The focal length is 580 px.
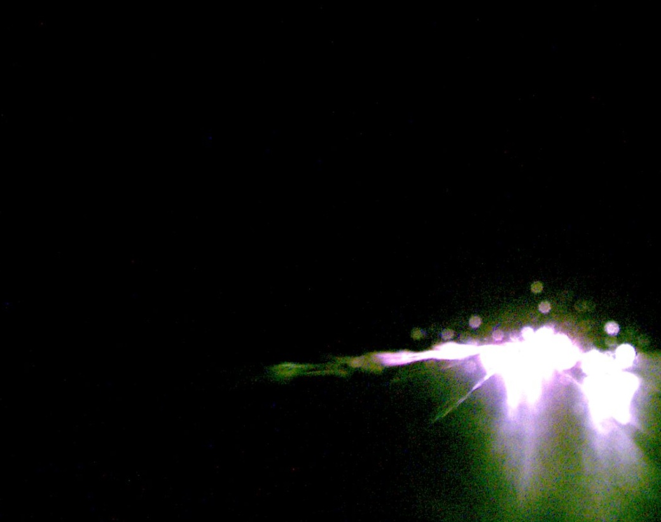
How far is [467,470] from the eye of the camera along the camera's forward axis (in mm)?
7171

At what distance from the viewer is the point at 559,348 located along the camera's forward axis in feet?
228

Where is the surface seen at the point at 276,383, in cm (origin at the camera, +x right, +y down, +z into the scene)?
(-199, 444, 2235)

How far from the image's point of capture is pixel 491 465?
733cm

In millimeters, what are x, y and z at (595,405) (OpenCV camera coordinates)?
(6335, 3458, 12997)

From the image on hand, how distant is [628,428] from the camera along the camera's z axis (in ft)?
30.6

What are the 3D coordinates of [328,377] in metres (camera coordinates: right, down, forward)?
(-0.20, 5.39, 28.12)

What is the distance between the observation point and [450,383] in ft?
77.6

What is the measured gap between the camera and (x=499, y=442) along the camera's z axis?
29.6 feet

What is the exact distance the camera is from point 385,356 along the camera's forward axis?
37577 mm

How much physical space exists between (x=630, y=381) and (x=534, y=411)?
9.61 meters

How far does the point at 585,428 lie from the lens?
9.63 meters

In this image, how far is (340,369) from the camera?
29.3m
